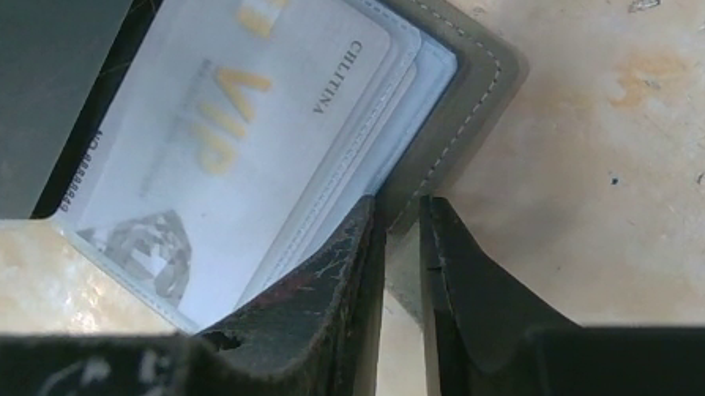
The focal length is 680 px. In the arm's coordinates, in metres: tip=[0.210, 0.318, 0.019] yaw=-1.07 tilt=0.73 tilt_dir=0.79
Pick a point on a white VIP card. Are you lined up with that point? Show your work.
White VIP card: at (242, 93)
Spot straight below the gripper: (404, 207)
Gap right in the image: about -0.034 m
Gap up in the image: about 0.025 m
Image right, in the arm's axes = (cos(yaw), sin(yaw)) = (cos(-1.07), sin(-1.07)) = (0.480, -0.877)
Image up, in the arm's axes = (-sin(yaw), cos(yaw)) = (0.877, 0.480)
Move = gap right * image right + gap up * image up = -0.034 * (0.480, -0.877) + 0.025 * (0.877, 0.480) = (0.006, 0.042) m
Target = tip + move = (0.210, 0.318) + (0.006, 0.042) = (0.216, 0.360) m
Length of the move = sqrt(0.006^2 + 0.042^2) = 0.042 m
Lined up (within 0.02 m)? 0.042 >= 0.02, so no
